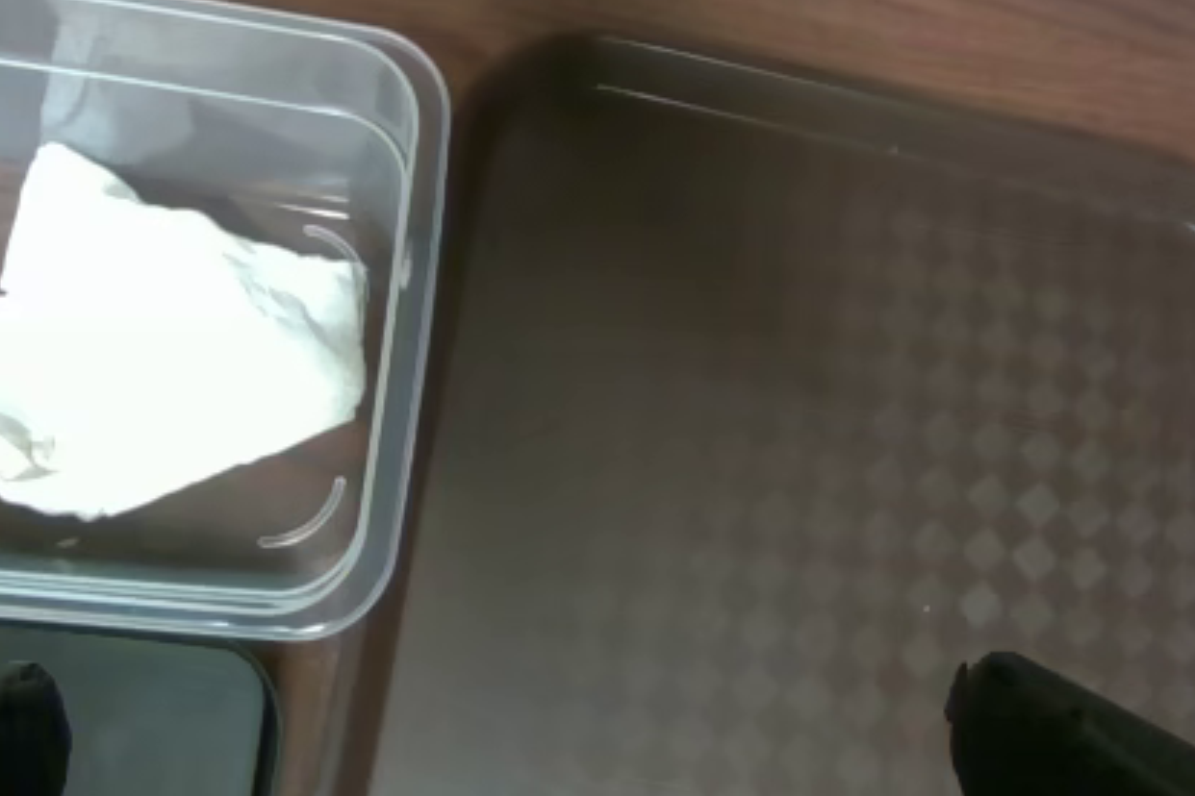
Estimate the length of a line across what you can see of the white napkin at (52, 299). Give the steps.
Real size ≈ 10.3 cm
Opposite edges: (27, 505), (71, 150)
Apparent size = √((71 - 27)² + (505 - 150)²) = 358 px
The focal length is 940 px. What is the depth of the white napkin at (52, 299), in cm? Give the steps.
Distance = focal length × real size / apparent size = 940 × 10.3 / 358 = 27.0 cm
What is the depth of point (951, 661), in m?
0.294
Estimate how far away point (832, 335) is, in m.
0.309
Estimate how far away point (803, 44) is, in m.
0.330
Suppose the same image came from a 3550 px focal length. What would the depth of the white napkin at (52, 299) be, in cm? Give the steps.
Distance = focal length × real size / apparent size = 3550 × 10.3 / 358 = 102.1 cm
